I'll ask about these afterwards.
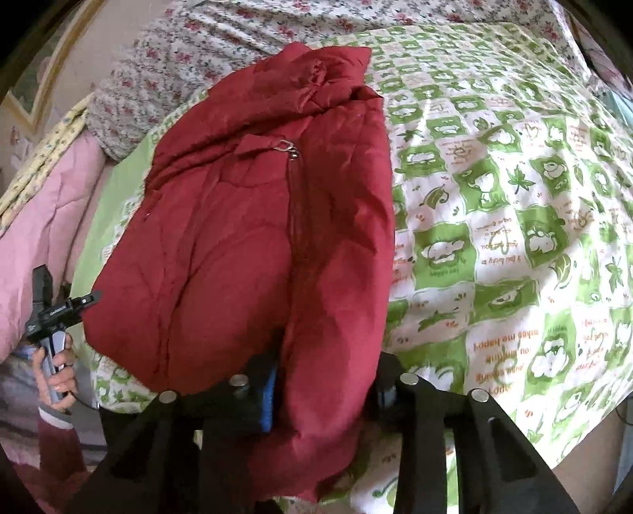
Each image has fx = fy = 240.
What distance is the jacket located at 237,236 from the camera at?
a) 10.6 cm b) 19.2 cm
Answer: b)
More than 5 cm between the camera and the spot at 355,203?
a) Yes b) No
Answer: a)
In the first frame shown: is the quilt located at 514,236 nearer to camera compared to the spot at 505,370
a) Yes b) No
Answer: b)
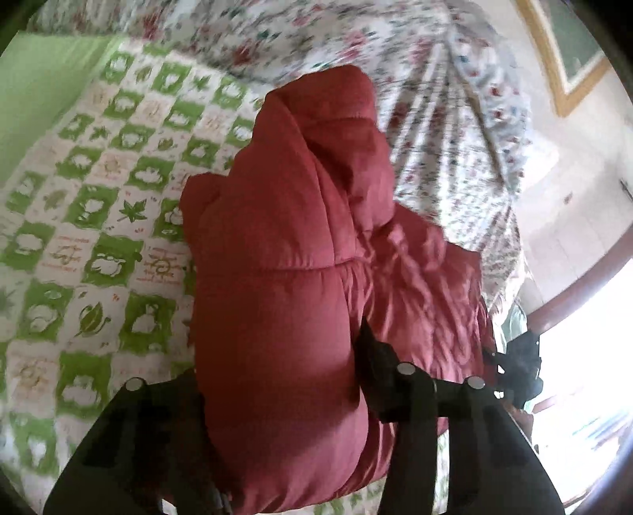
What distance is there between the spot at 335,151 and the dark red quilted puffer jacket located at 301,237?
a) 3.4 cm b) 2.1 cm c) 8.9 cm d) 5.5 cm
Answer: d)
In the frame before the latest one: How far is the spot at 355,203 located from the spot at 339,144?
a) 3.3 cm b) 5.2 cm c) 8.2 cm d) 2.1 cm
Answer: c)
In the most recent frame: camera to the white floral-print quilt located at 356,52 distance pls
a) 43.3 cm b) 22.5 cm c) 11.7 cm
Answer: b)
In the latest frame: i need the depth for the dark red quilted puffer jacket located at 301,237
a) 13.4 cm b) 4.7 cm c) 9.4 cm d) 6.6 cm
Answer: c)
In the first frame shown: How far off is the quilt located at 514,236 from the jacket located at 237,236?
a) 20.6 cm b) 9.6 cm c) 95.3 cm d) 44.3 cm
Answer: a)
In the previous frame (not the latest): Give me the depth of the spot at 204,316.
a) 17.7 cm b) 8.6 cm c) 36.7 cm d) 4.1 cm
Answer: a)
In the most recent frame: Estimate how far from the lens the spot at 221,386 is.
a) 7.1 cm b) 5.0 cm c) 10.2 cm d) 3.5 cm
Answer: a)
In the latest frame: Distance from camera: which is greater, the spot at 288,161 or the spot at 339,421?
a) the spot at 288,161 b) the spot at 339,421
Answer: a)
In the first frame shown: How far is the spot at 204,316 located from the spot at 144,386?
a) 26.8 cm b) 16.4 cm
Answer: b)
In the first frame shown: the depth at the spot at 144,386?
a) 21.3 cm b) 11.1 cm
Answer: a)
